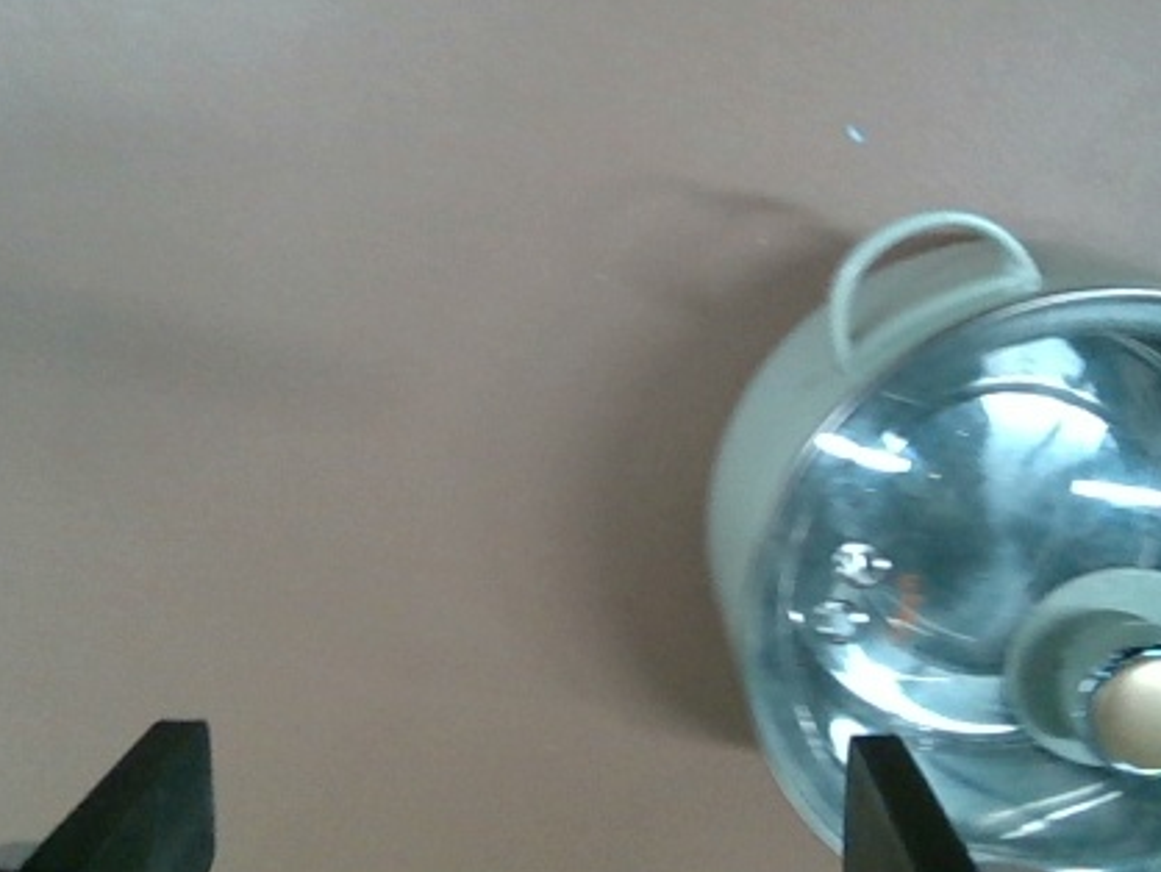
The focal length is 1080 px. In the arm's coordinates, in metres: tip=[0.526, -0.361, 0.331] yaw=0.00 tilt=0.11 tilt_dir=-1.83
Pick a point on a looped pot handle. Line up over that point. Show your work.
Looped pot handle: at (1017, 265)
Spot straight below the gripper: (595, 376)
Error right in the picture: about 0.146 m
Error up in the picture: about 0.060 m
Picture right, in the arm's axes = (cos(yaw), sin(yaw)) = (cos(0.00), sin(0.00)) = (1.000, 0.000)
Picture up, in the arm's axes = (-sin(yaw), cos(yaw)) = (0.000, 1.000)
Move = error right * picture right + error up * picture up = 0.146 * (1.000, 0.000) + 0.060 * (0.000, 1.000) = (0.146, 0.060) m
Goal = tip + move = (0.526, -0.361) + (0.146, 0.060) = (0.672, -0.301) m
Distance to move = sqrt(0.146^2 + 0.060^2) = 0.158 m
Already lined up (within 0.02 m)? 0.158 >= 0.02, so no
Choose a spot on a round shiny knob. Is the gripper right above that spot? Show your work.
Round shiny knob: at (1159, 703)
Spot straight below the gripper: (595, 376)
Error right in the picture: about 0.170 m
Error up in the picture: about -0.062 m
Picture right, in the arm's axes = (cos(yaw), sin(yaw)) = (cos(0.00), sin(0.00)) = (1.000, 0.000)
Picture up, in the arm's axes = (-sin(yaw), cos(yaw)) = (0.000, 1.000)
Move = error right * picture right + error up * picture up = 0.170 * (1.000, 0.000) + (-0.062) * (0.000, 1.000) = (0.170, -0.062) m
Goal = tip + move = (0.526, -0.361) + (0.170, -0.062) = (0.696, -0.423) m
Distance to move = sqrt(0.170^2 + (-0.062)^2) = 0.181 m
Lined up (within 0.02 m)? 0.181 >= 0.02, so no
